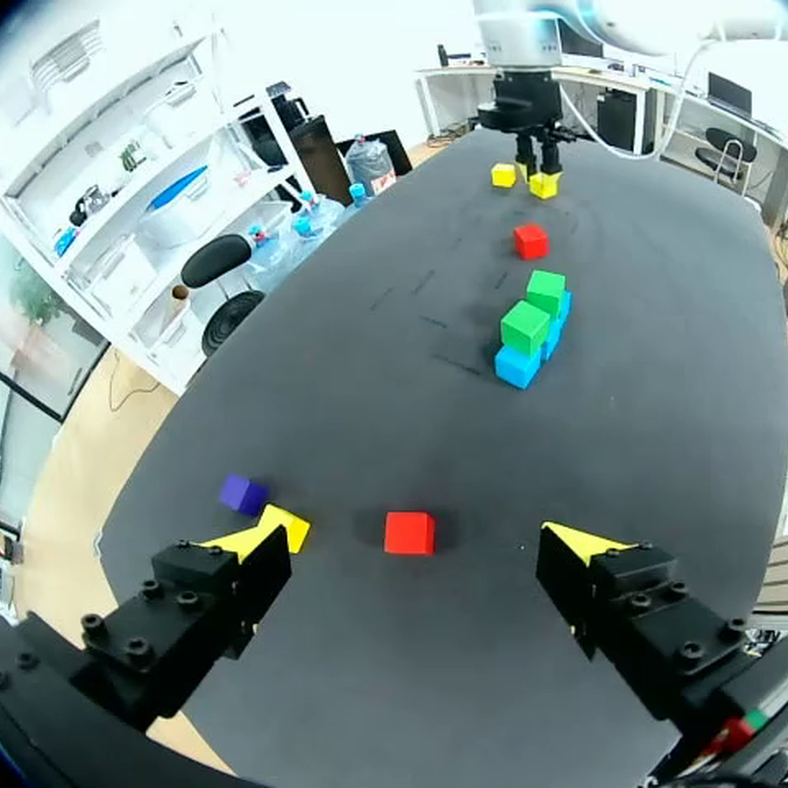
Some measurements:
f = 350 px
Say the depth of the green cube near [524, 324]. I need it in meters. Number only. 0.258
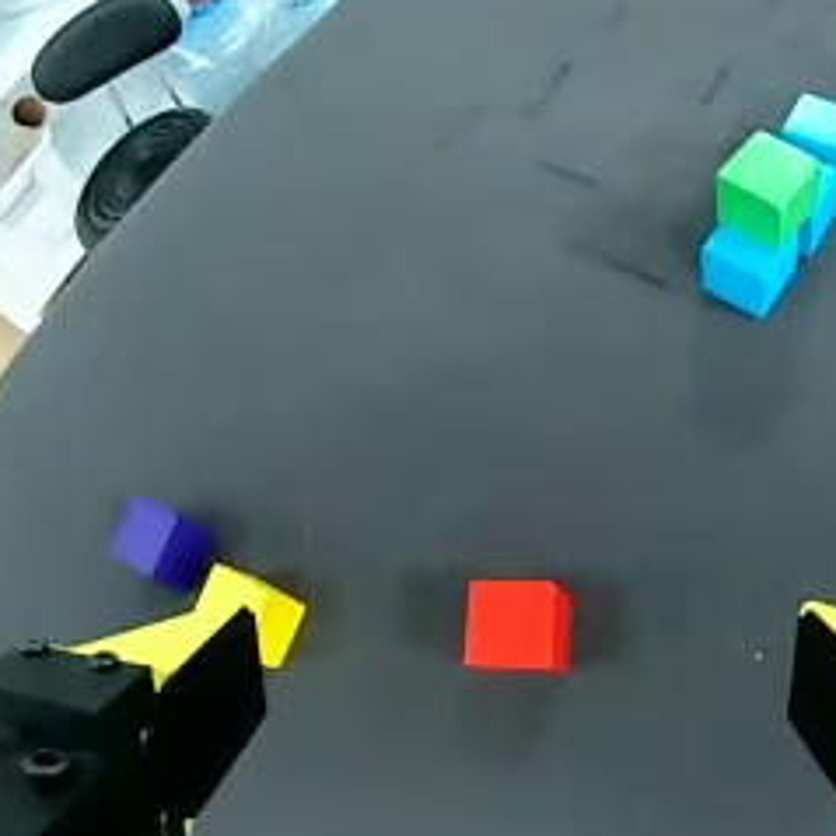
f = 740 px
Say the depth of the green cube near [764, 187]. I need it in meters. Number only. 0.256
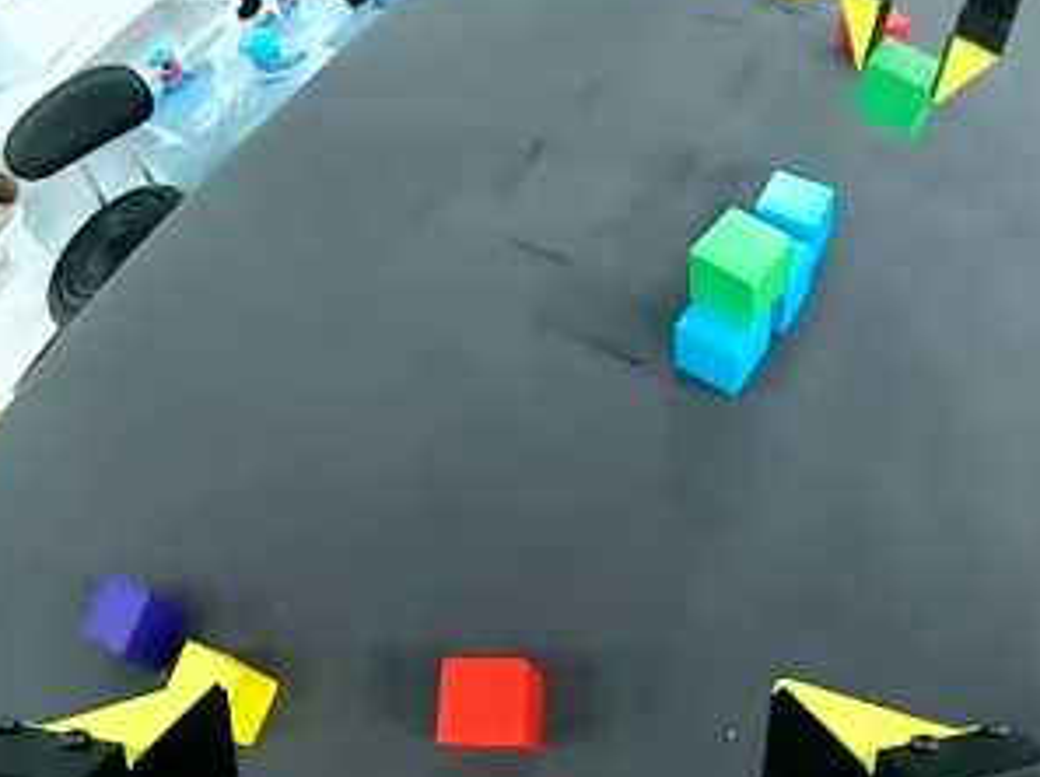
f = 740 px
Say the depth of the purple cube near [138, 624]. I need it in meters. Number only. 0.276
